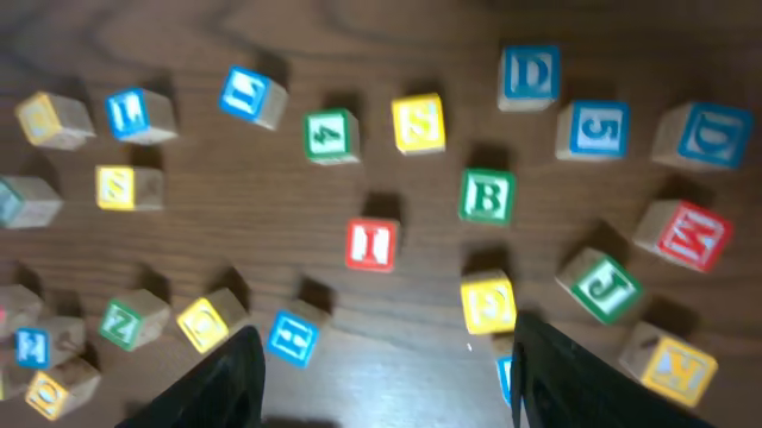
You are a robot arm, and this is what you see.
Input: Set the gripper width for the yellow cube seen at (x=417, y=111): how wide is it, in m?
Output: 0.031 m
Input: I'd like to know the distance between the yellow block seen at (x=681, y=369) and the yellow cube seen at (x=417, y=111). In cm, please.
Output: 21.3 cm
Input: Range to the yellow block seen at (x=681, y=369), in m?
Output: 0.217 m
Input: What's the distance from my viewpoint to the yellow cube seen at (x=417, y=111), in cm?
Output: 23.8 cm
